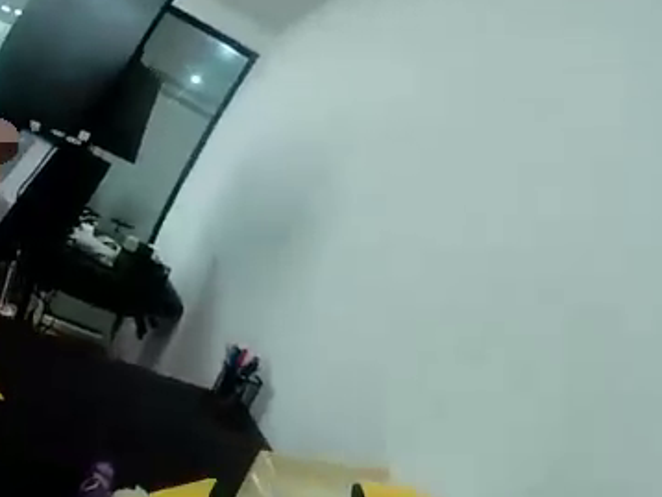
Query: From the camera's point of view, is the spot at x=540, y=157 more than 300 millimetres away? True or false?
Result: True.
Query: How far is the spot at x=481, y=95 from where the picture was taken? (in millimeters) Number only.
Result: 669
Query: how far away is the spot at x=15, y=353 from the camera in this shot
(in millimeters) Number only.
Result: 467
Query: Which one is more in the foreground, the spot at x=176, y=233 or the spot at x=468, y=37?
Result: spot at x=468, y=37
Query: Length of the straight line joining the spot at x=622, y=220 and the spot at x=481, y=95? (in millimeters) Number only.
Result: 388
